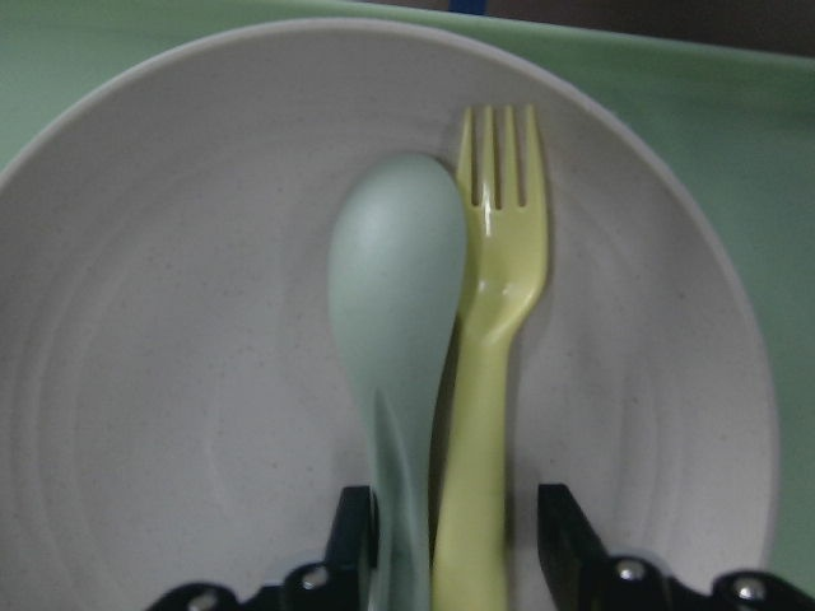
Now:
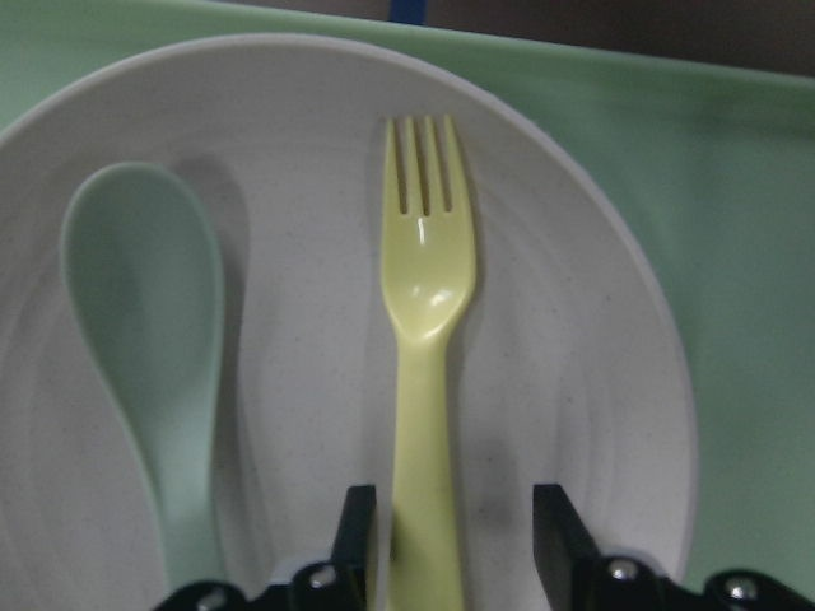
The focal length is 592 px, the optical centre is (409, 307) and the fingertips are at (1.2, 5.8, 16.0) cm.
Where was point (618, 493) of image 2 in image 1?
[687, 497]
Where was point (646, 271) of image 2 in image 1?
[727, 268]
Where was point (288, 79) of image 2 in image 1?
[354, 68]
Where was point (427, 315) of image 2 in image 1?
[491, 312]
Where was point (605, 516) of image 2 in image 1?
[673, 520]
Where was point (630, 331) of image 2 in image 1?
[705, 329]
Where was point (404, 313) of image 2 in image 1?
[468, 310]
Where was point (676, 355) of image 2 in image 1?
[758, 355]
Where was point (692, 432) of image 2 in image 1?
[771, 434]
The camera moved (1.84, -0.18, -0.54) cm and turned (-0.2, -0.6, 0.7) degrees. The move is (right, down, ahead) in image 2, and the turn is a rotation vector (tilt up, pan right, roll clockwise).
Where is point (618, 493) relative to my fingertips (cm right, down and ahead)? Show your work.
Match in image 1: (687, 497)
Lens distortion: small
Without the rotation = (687, 497) rotated by (0.2, 0.6, -0.7) degrees = (697, 492)
Parallax in x = 697 − 618 = 79 px
Pixels from centre = 697 − 409 = 288 px
Depth = (focal length × move right − pixels from centre × move ahead) ÷ parallax = (592 × 1.84 − 288 × (-0.54)) ÷ 79 = (1089.28 − (-155.52)) ÷ 79 = 1244.8 ÷ 79 = 15.8 cm
Right of the camera = (x − centre x) × depth ÷ focal length = (618 − 409) × 15.8 ÷ 592 = 5.6 cm
Down from the camera = (y − centre y) × depth ÷ focal length = (493 − 307) × 15.8 ÷ 592 = 5.0 cm
Offset = (right, down, depth) − fingertips = (5.6, 5.0, 15.8) − (1.2, 5.8, 16.0) = (4.4, -0.8, -0.2) cm
Would the fingertips close on that exact spot? maybe
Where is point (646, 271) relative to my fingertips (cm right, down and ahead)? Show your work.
Match in image 1: (727, 268)
Lens distortion: small
Without the rotation = (727, 268) rotated by (0.2, 0.6, -0.7) degrees = (735, 262)
Parallax in x = 735 − 646 = 89 px
Pixels from centre = 735 − 409 = 326 px
Depth = (focal length × move right − pixels from centre × move ahead) ÷ parallax = (592 × 1.84 − 326 × (-0.54)) ÷ 89 = (1089.28 − (-176.04)) ÷ 89 = 1265.32 ÷ 89 = 14.2 cm
Right of the camera = (x − centre x) × depth ÷ focal length = (646 − 409) × 14.2 ÷ 592 = 5.7 cm
Down from the camera = (y − centre y) × depth ÷ focal length = (271 − 307) × 14.2 ÷ 592 = -0.9 cm
Offset = (right, down, depth) − fingertips = (5.7, -0.9, 14.2) − (1.2, 5.8, 16.0) = (4.5, -6.7, -1.8) cm
Would the fingertips close on that exact spot? no
